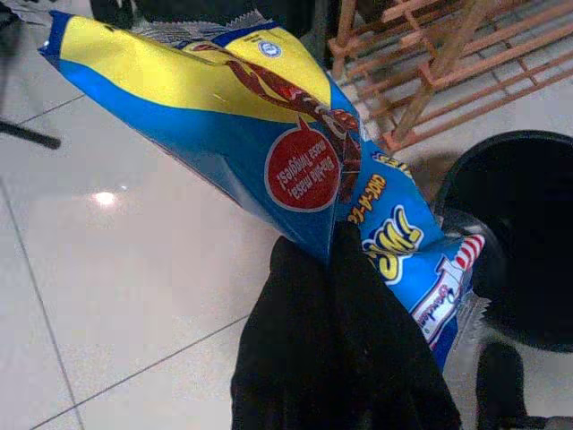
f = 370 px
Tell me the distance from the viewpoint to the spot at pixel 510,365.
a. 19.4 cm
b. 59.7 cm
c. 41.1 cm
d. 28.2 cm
b.
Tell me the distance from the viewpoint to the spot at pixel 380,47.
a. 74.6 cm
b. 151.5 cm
a.
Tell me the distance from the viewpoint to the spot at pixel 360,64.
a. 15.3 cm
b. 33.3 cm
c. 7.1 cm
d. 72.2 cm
d.
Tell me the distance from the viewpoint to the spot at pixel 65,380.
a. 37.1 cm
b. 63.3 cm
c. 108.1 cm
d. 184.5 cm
b.
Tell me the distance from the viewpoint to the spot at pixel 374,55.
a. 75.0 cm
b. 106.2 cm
a.
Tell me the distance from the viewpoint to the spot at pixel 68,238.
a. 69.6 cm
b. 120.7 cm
a.
